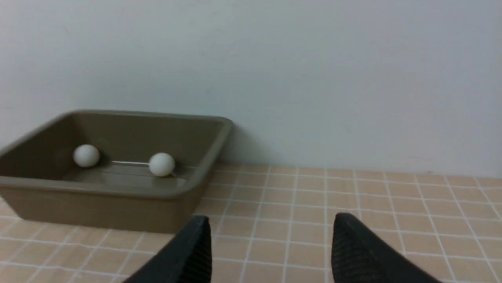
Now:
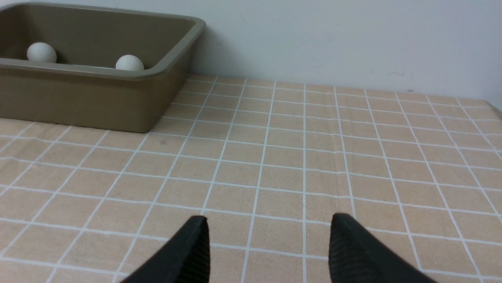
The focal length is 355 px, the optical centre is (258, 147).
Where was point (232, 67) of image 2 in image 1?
[256, 156]
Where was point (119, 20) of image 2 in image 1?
[154, 122]
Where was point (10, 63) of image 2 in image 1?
[61, 184]
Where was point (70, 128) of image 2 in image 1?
[110, 231]
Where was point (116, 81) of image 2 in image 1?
[152, 195]
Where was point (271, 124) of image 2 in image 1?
[294, 217]
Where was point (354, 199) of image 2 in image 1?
out of view
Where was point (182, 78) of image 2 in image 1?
[210, 171]
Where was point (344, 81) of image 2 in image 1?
[363, 165]
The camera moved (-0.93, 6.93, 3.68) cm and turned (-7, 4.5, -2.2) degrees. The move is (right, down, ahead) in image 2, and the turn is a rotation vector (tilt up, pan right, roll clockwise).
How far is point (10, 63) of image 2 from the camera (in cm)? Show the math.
Same point in image 1: (61, 184)
Lens distortion: small
Corrected for the turn = (61, 184) rotated by (7, -4.5, 2.2) degrees = (23, 133)
Parallax in y = 133 - 63 = 70 px
Pixels from centre = 133 - 147 = -14 px
Depth = (focal length · move down - pixels from centre · move ahead) / parallax = (355 · 6.93 - (-14) · 3.68) / 70 = (2460.15 - (-51.52)) / 70 = 2511.67 / 70 = 35.9 cm
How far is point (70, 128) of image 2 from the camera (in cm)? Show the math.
Same point in image 1: (110, 231)
Lens distortion: small
Corrected for the turn = (110, 231) rotated by (7, -4.5, 2.2) degrees = (77, 182)
Parallax in y = 182 - 128 = 54 px
Pixels from centre = 182 - 147 = 35 px
Depth = (focal length · move down - pixels from centre · move ahead) / parallax = (355 · 6.93 - 35 · 3.68) / 54 = (2460.15 - 128.8) / 54 = 2331.35 / 54 = 43.2 cm
